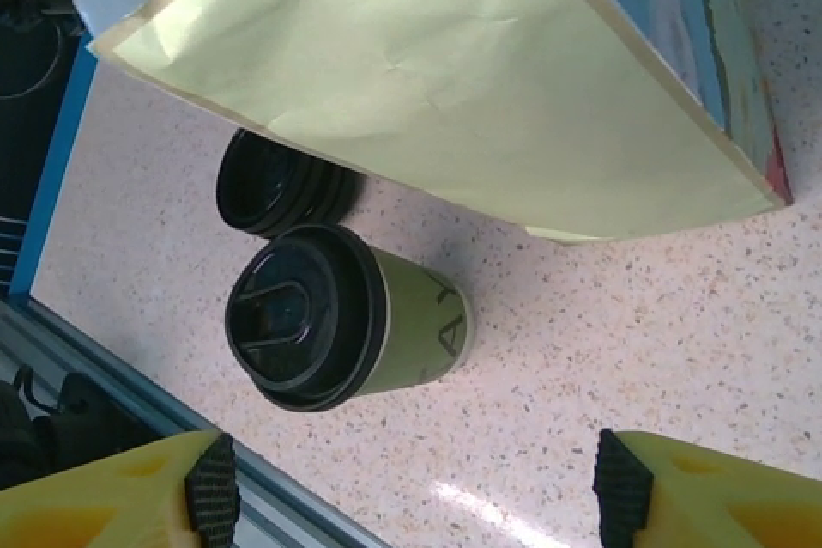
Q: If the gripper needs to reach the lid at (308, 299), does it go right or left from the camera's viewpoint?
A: left
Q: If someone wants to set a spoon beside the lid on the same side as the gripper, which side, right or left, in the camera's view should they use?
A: right
